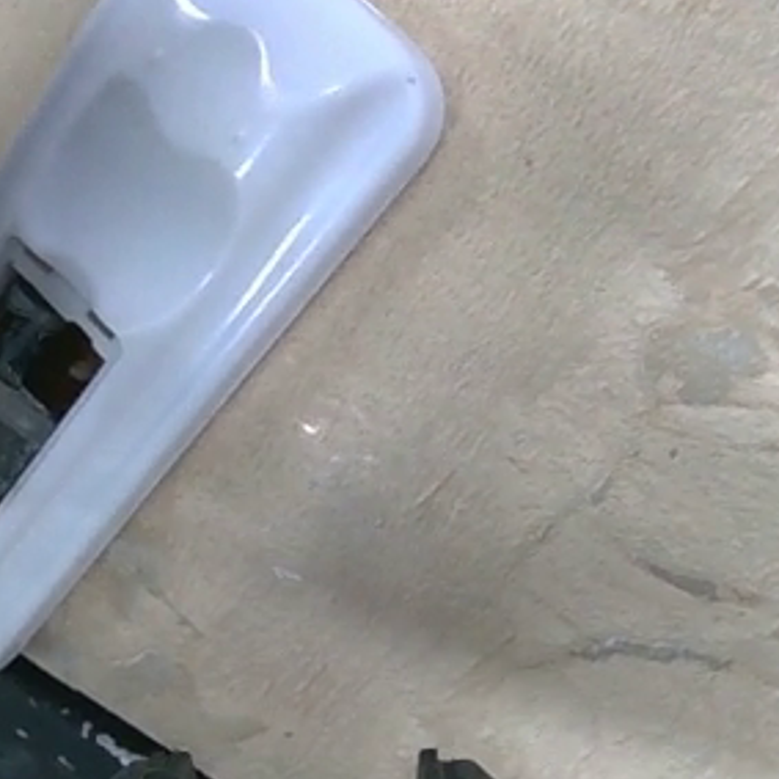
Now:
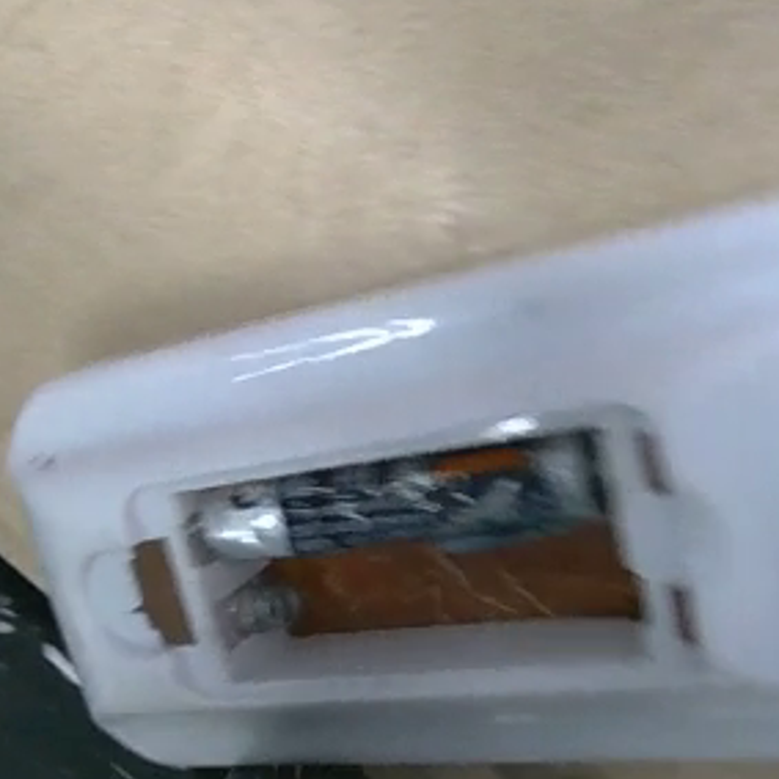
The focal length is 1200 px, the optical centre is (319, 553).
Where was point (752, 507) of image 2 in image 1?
[116, 278]
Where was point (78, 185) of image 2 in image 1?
out of view
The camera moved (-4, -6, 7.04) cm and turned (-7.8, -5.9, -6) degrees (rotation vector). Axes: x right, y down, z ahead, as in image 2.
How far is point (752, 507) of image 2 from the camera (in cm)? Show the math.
In image 1: (116, 278)
Lens distortion: small
Corrected for the turn = (116, 278) rotated by (7.8, 5.9, 6) degrees = (275, 89)
Shift in x = 275 - 752 = -477 px
Pixels from centre = 275 - 319 = -44 px
Depth = (focal length × move right - pixels from centre × move ahead) / shift = (1200 × (-4) - (-44) × 7.04) / (-477) = (-4800 - (-309.76)) / (-477) = -4490.24 / (-477) = 9.4 cm
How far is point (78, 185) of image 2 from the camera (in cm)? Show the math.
In image 1: out of view, so can't triangulate
Depth by eye ≈ 14.2 cm
